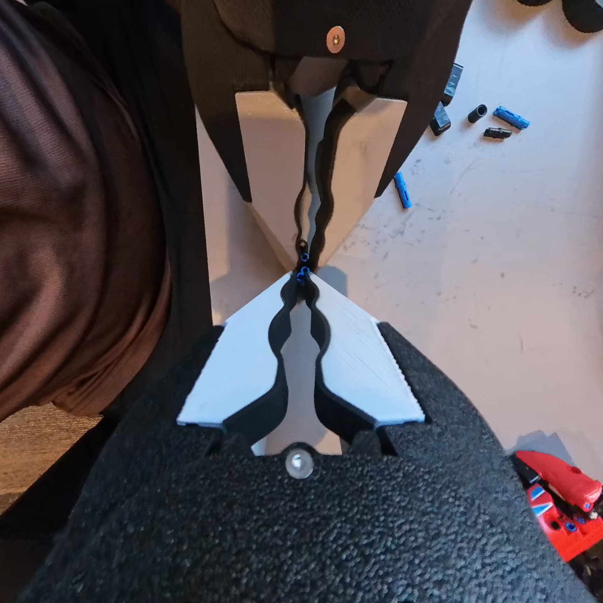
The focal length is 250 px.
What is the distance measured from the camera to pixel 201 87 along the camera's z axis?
84mm

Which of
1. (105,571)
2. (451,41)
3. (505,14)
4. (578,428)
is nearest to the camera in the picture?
(105,571)

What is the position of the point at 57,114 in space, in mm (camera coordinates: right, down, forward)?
(-150, -115, 155)

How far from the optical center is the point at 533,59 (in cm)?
16.8

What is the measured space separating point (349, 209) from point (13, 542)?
315 millimetres

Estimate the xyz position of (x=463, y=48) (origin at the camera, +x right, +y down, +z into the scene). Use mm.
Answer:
(105, -165, 165)

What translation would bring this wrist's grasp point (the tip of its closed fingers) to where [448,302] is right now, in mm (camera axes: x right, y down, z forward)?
(109, 15, 34)

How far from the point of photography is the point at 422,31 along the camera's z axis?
79mm

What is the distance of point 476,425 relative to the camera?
63mm

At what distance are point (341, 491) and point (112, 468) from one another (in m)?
0.048

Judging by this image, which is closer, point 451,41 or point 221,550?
point 221,550

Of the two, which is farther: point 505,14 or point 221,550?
point 505,14

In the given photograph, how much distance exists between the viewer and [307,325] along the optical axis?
0.594 feet

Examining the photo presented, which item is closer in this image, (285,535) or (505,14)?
(285,535)

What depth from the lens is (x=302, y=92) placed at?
0.368 ft

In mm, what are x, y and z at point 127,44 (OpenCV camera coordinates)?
(-155, -228, 225)

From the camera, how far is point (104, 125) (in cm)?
18.6

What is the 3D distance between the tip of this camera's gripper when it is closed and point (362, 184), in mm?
61

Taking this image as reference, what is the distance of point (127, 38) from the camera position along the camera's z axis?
0.736 feet

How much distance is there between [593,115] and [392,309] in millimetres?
192

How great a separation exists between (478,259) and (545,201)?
6.2cm

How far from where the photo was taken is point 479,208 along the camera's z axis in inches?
7.05

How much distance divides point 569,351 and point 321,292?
0.729 ft

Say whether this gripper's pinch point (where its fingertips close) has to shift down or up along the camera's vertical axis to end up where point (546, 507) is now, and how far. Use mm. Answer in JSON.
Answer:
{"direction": "down", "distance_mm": 152}

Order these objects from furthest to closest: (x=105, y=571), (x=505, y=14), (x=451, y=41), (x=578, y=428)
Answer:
(x=578, y=428) > (x=505, y=14) > (x=451, y=41) > (x=105, y=571)

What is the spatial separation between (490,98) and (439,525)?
0.239 meters

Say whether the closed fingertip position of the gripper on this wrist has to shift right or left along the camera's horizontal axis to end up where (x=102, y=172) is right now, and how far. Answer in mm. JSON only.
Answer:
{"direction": "left", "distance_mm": 138}
